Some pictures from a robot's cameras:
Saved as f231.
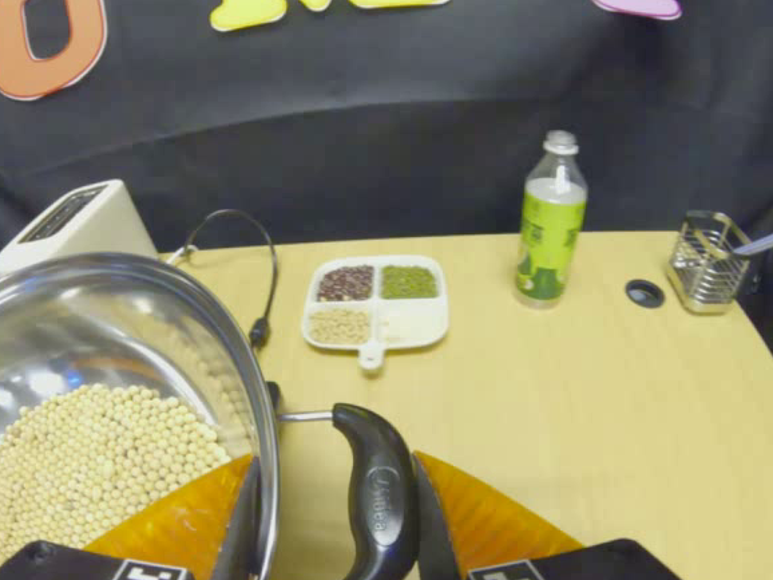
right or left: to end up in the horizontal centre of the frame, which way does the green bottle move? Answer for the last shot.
Left.
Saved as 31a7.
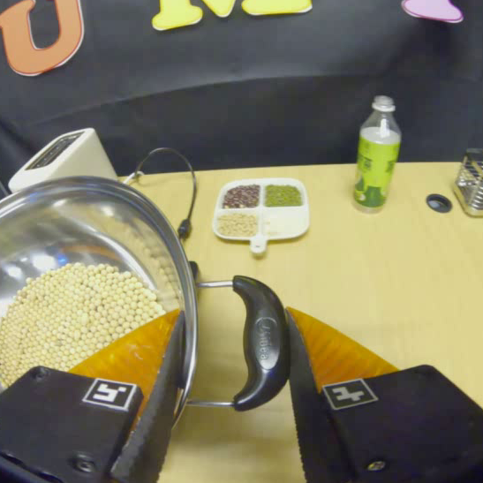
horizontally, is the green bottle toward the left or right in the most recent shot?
Right.
